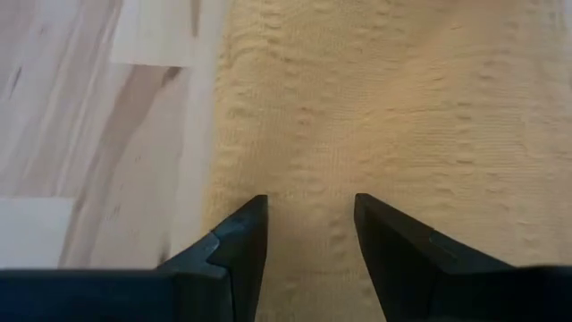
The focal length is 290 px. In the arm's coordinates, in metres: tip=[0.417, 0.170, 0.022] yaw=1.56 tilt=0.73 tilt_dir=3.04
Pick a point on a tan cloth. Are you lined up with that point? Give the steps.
Tan cloth: pixel (394, 99)
Going straight down, the gripper lands at: (301, 224)
Error right in the picture: about 0.043 m
Error up in the picture: about 0.056 m
Picture right, in the arm's axes = (cos(yaw), sin(yaw)) = (cos(1.56), sin(1.56)) = (0.011, 1.000)
Picture up, in the arm's axes = (-sin(yaw), cos(yaw)) = (-1.000, 0.011)
Move = error right * picture right + error up * picture up = 0.043 * (0.011, 1.000) + 0.056 * (-1.000, 0.011) = (-0.056, 0.044) m
New position = tip + move = (0.417, 0.170) + (-0.056, 0.044) = (0.361, 0.214) m
Length of the move = sqrt((-0.056)^2 + 0.044^2) = 0.071 m
Lined up (within 0.02 m)? 0.071 >= 0.02, so no
